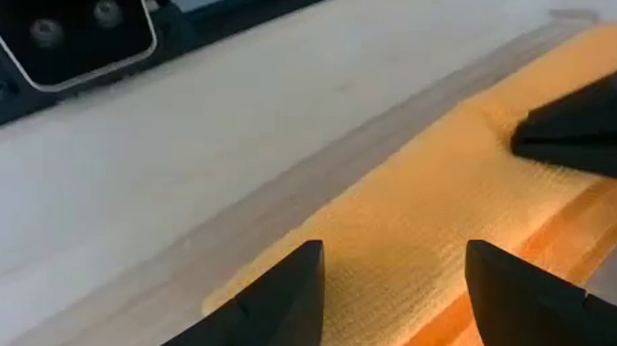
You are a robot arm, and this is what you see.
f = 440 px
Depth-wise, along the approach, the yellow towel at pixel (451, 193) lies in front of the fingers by 0.037 metres.
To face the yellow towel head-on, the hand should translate 0.018 metres right and 0.002 metres up.
